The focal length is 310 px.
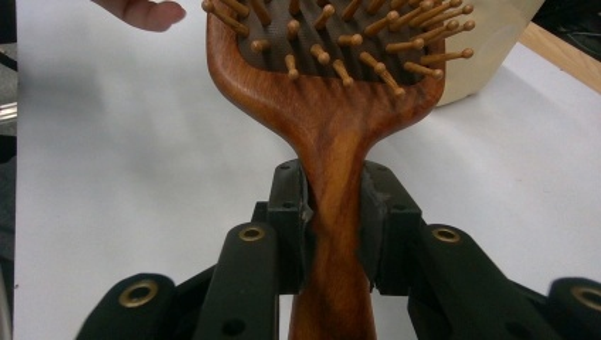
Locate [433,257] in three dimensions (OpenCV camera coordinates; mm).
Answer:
(27, 18, 63)

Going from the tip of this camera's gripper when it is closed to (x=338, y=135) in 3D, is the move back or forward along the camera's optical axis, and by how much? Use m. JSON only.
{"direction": "back", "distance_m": 0.033}

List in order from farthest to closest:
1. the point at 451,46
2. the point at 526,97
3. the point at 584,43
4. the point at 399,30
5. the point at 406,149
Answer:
the point at 584,43 → the point at 526,97 → the point at 406,149 → the point at 451,46 → the point at 399,30

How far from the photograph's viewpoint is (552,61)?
14.25 inches

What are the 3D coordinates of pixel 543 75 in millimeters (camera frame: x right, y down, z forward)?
(252, -98, 315)

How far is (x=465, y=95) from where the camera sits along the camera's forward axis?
27.9 centimetres

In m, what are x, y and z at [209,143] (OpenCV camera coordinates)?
(-0.073, -0.022, 0.248)

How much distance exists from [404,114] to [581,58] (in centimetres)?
44.0

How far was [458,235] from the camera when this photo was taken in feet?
0.233

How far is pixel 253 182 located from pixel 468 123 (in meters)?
0.196

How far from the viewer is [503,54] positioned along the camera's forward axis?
9.98 inches

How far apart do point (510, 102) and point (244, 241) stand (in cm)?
31.8

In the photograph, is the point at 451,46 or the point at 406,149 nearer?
the point at 451,46

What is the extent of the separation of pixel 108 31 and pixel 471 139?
382 mm

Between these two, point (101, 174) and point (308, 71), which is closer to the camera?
point (308, 71)

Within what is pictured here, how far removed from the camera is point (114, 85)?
284 mm

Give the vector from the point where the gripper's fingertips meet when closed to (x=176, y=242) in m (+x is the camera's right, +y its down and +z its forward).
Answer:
(-0.089, 0.039, 0.088)

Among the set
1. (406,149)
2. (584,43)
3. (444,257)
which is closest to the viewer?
(444,257)

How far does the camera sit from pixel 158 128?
0.256 meters

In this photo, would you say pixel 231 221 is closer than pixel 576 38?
Yes

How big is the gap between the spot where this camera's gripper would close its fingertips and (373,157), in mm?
144

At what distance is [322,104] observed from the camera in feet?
0.265

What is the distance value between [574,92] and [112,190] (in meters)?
0.424

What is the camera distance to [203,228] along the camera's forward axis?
8.13 inches

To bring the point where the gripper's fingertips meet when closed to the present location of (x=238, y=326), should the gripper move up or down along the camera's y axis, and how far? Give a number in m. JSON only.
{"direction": "down", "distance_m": 0.017}

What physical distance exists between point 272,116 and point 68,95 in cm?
28.4

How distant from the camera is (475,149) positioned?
0.255 m
